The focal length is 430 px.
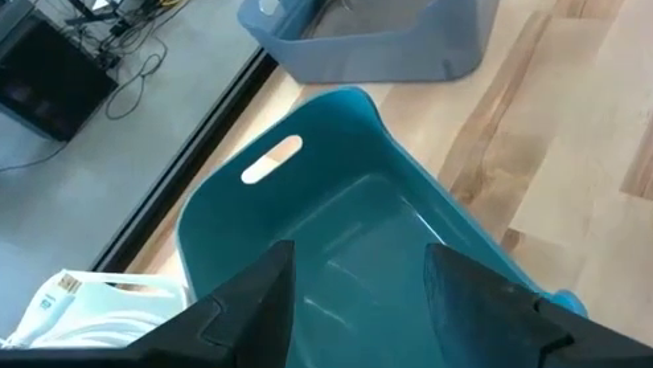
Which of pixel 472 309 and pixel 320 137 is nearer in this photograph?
pixel 472 309

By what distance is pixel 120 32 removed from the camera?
105.74 inches

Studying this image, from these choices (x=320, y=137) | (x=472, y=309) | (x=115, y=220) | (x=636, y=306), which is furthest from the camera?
(x=115, y=220)

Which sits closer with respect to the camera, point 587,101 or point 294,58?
point 587,101

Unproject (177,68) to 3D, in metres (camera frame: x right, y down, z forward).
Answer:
(-0.788, -0.613, 2.257)

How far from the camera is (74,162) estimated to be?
2.210m

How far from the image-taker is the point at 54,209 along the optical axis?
2065 millimetres

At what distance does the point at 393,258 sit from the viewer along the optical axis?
0.276 meters

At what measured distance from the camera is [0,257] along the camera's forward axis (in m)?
2.056

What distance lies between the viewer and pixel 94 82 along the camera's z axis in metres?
2.335

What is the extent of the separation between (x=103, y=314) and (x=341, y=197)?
0.576 ft

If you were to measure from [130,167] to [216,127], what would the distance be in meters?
1.769

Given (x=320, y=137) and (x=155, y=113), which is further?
(x=155, y=113)

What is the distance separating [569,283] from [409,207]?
4.05 inches

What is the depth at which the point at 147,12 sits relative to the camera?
2727mm

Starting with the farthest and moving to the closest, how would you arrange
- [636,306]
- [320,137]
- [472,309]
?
[320,137] → [636,306] → [472,309]

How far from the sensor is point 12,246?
2.058 metres

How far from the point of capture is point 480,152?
291 millimetres

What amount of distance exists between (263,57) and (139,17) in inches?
106.90

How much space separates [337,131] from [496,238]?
119 millimetres

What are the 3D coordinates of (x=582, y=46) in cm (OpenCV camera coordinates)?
(17.9, -9.6, 30.0)

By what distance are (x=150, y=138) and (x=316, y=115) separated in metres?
1.963

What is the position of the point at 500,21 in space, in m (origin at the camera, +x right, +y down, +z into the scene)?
(0.139, -0.130, 0.343)
